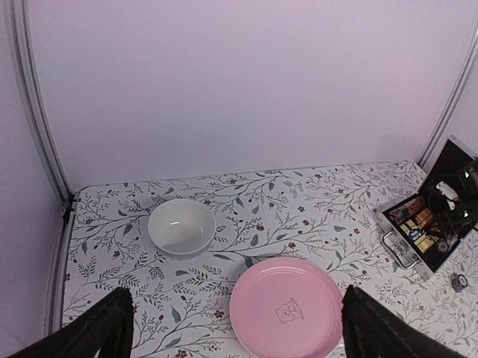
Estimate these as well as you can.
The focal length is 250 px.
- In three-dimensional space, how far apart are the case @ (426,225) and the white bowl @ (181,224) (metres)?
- 0.59 metres
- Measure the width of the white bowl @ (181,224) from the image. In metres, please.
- 0.11 metres
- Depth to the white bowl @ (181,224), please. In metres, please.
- 0.46 metres
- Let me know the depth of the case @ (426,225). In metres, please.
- 0.52 metres
